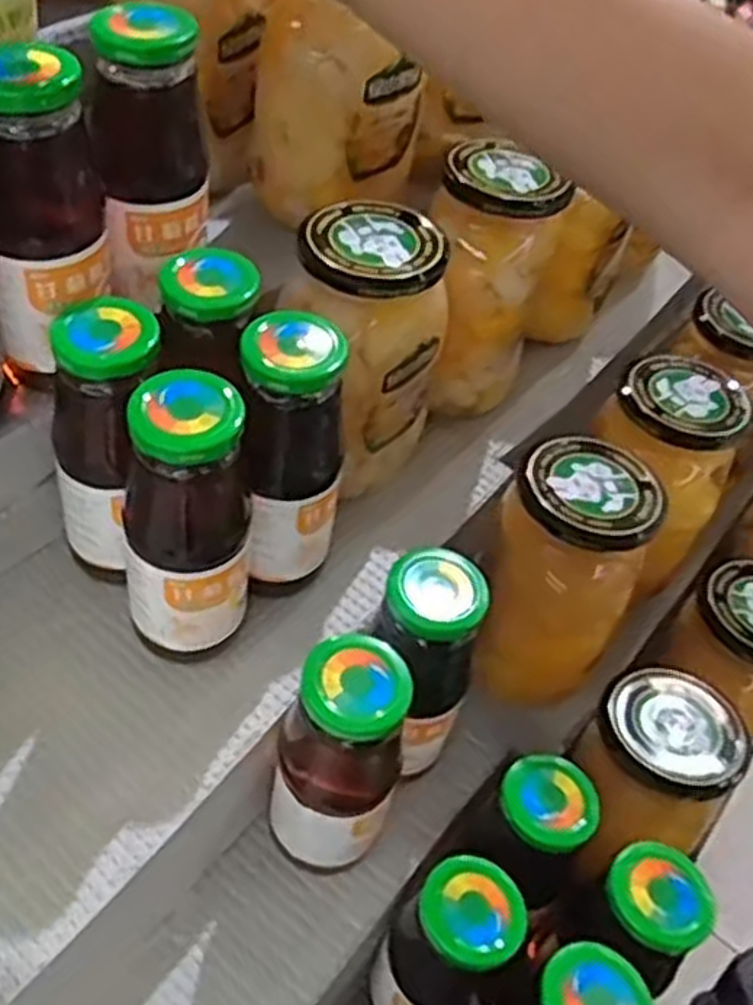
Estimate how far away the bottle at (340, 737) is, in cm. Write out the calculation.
Endpoints: (355, 632), (318, 872)
Physical size ≈ 11.9 cm
Size in pixels = √((355 - 318)² + (872 - 632)²) = 243 px
Focal length ≈ 920 px
Depth = focal length × physical size / size in pixels = 920 × 11.9 / 243 = 45.1 cm
